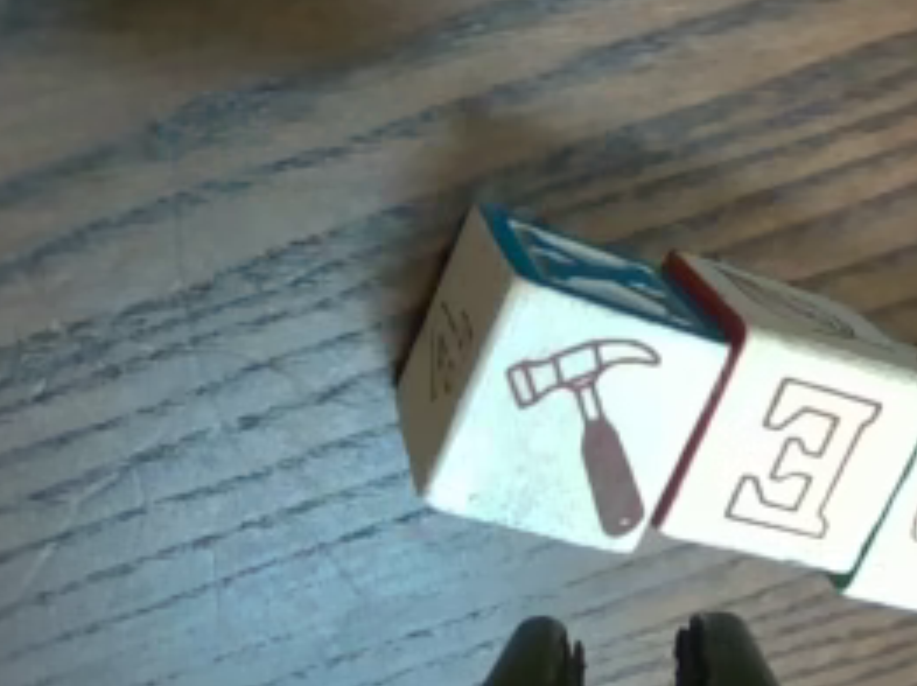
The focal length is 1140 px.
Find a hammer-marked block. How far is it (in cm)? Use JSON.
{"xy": [561, 365], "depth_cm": 13.0}
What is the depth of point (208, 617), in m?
0.16
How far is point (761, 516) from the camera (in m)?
0.15
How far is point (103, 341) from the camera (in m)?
0.14
